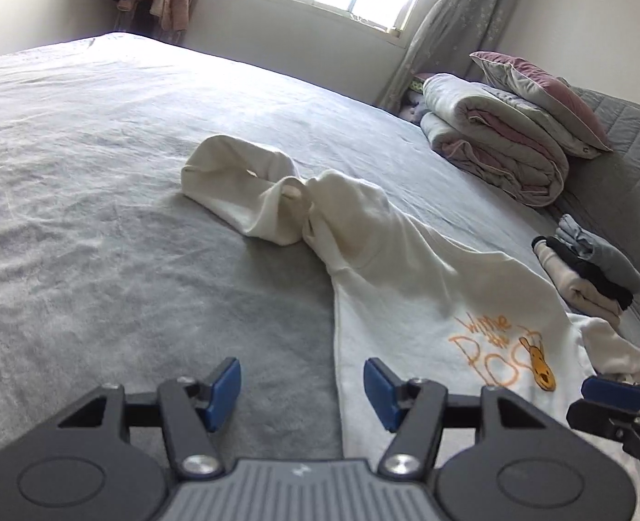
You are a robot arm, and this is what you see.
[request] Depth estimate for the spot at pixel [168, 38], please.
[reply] 73.4 inches.
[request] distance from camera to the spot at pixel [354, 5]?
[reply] 79.5 inches.
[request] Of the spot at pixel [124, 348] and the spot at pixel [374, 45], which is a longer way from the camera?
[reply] The spot at pixel [374, 45].
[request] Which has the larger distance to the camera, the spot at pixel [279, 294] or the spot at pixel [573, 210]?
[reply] The spot at pixel [573, 210].
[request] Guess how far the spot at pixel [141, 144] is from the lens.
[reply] 13.2 inches.
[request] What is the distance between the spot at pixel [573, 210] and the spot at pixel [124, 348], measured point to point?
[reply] 52.1 inches.
